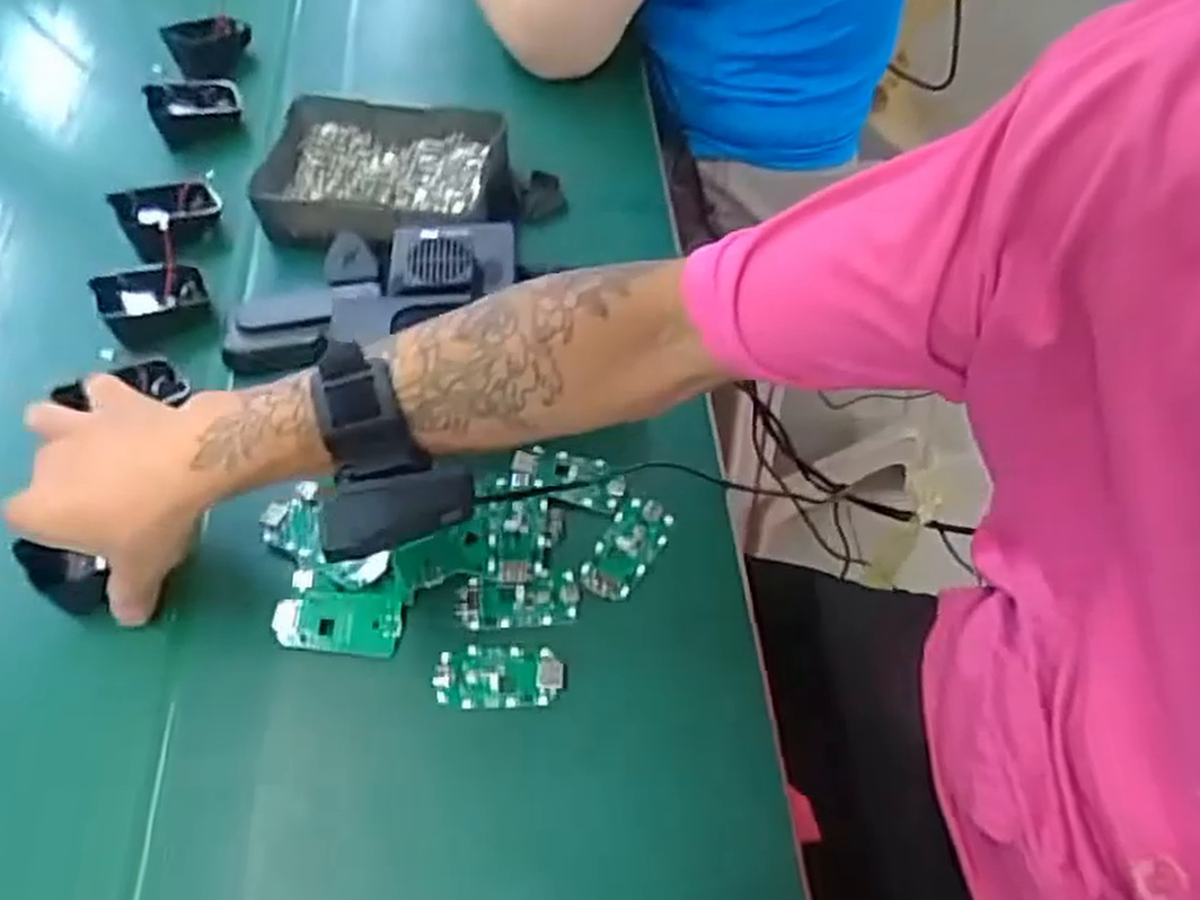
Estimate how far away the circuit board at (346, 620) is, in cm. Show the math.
Edge pixels: (272, 616), (403, 629)
Physical span ≈ 6.8 cm
Apparent span = √((403 - 272)² + (629 - 616)²) = 132 px
Focal length ≈ 900 px
Depth = focal length × physical span / apparent span = 900 × 6.8 / 132 = 46.4 cm
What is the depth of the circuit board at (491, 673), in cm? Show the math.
Edge pixels: (432, 677), (566, 677)
Physical span ≈ 6.7 cm
Apparent span = 566 - 432 = 134 px
Depth = focal length × physical span / apparent span = 900 × 6.7 / 134 = 45.0 cm
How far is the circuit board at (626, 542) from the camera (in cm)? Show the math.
Edge pixels: (657, 501), (596, 596)
Physical span ≈ 6.2 cm
Apparent span = √((657 - 596)² + (596 - 501)²) = 113 px
Depth = focal length × physical span / apparent span = 900 × 6.2 / 113 = 49.4 cm
